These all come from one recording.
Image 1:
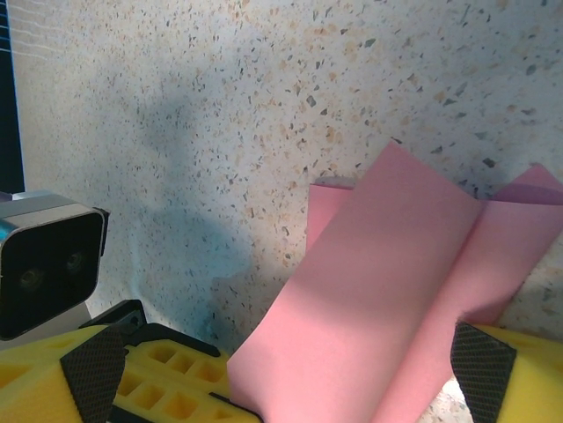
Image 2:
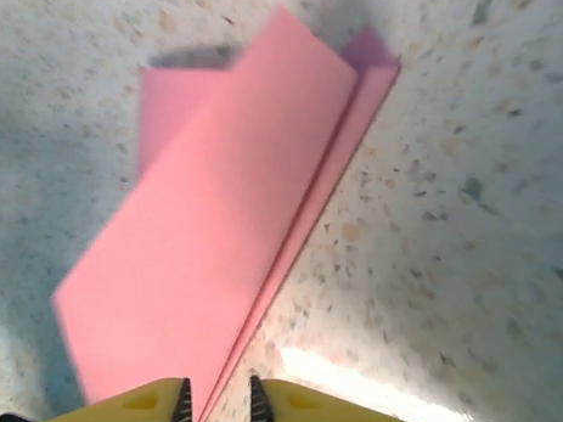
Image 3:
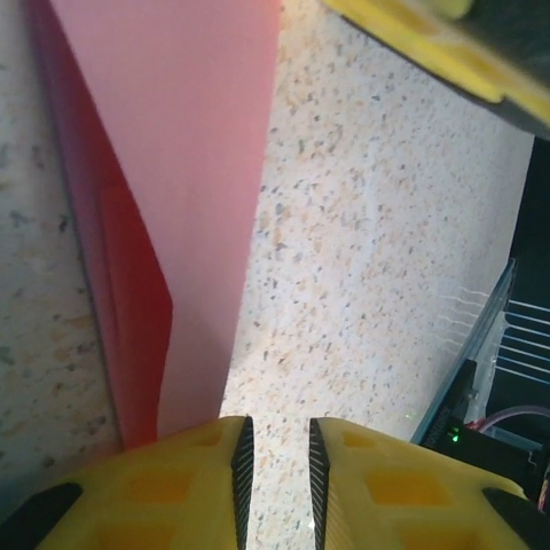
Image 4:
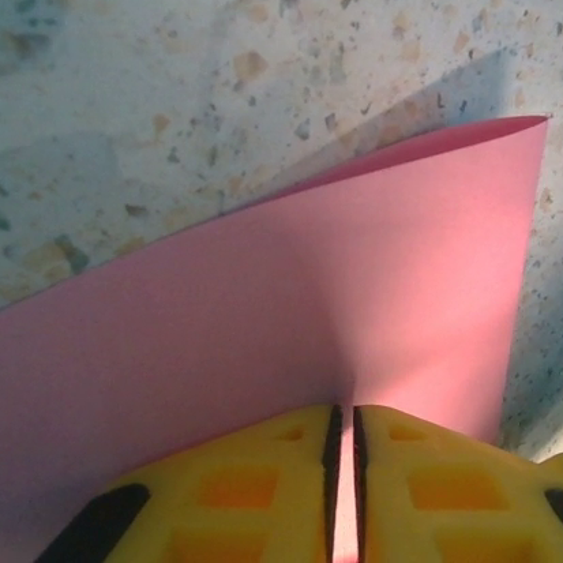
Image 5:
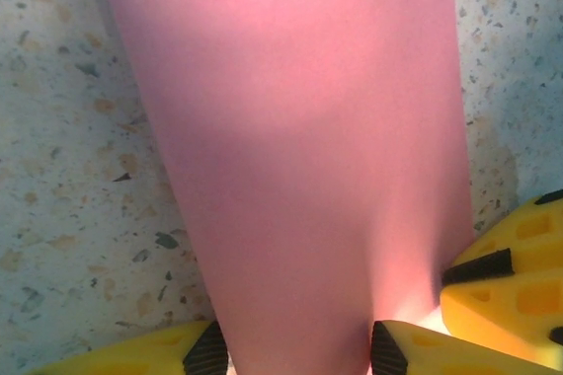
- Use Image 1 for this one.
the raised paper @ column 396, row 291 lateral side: Right.
